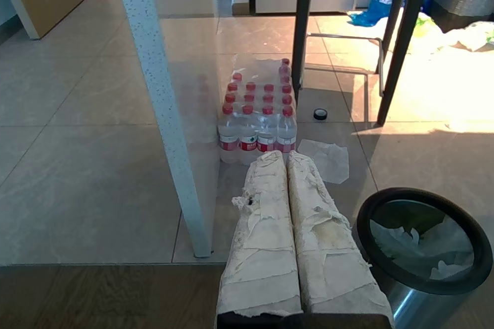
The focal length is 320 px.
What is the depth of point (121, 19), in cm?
207.0
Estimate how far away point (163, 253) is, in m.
0.87
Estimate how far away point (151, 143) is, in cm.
119.9
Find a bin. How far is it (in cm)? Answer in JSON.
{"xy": [426, 294], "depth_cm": 46.6}
